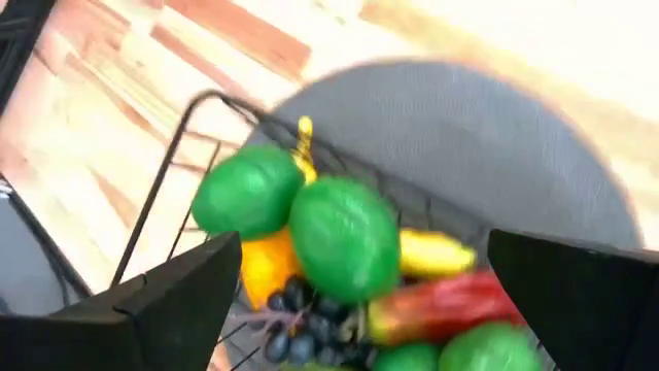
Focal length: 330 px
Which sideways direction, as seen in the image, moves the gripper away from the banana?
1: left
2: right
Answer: 1
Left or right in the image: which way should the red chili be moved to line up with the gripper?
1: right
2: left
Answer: 2
